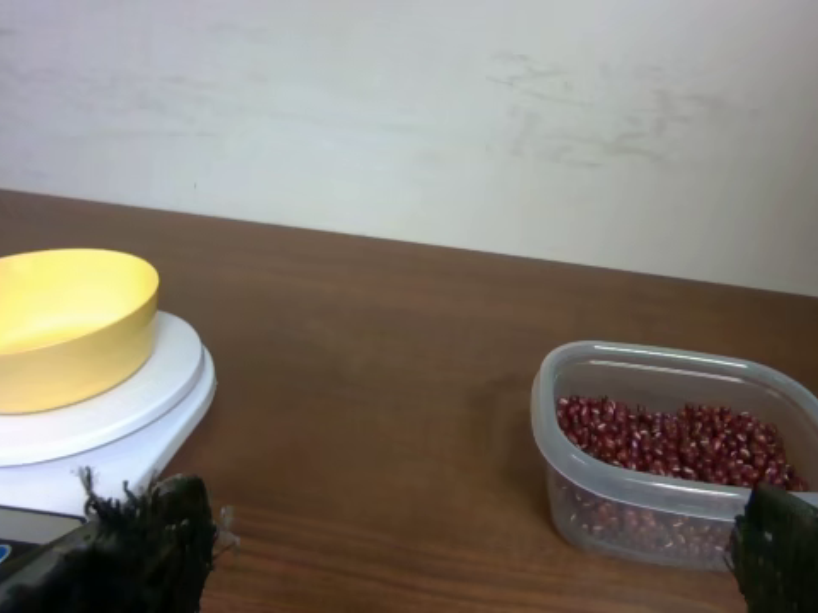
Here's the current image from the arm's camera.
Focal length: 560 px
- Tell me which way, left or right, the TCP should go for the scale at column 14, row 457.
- Left.
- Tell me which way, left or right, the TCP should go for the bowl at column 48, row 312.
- Left.
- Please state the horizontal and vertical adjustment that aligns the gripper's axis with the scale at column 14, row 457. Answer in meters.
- 0.23 meters to the left / 0.11 meters down.
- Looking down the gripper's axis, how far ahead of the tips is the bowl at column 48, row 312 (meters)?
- 0.24 meters.
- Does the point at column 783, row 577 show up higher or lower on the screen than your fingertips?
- Lower.
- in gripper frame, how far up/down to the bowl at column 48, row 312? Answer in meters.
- 0.08 meters down.
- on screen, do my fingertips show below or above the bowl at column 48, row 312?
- Below.
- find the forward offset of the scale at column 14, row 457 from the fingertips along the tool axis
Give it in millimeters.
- 139 millimeters.
